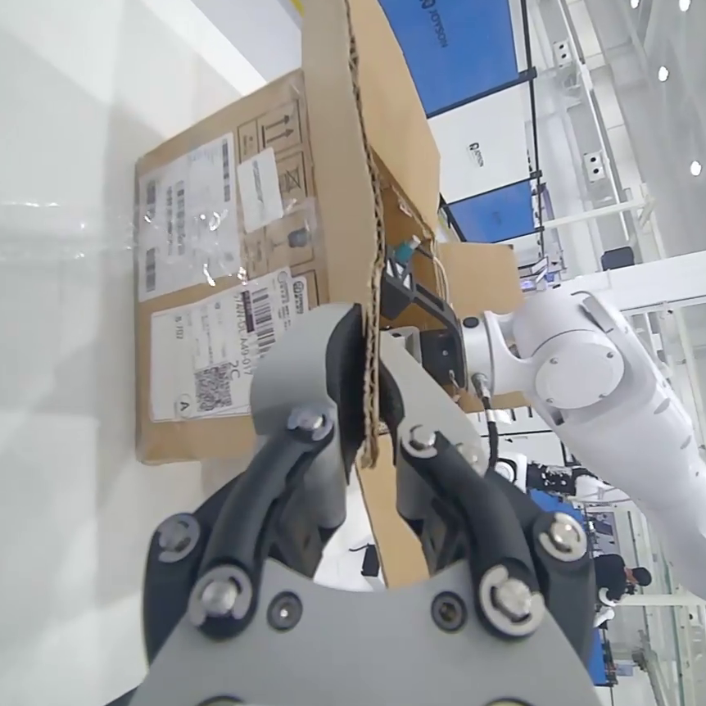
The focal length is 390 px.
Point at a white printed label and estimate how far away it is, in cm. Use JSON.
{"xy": [208, 346], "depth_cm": 24.0}
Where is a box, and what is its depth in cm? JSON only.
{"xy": [270, 210], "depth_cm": 22.9}
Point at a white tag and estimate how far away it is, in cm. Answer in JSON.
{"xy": [259, 178], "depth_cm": 23.7}
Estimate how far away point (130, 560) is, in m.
0.245
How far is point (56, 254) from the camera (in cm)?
23.9
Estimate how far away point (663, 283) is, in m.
4.432
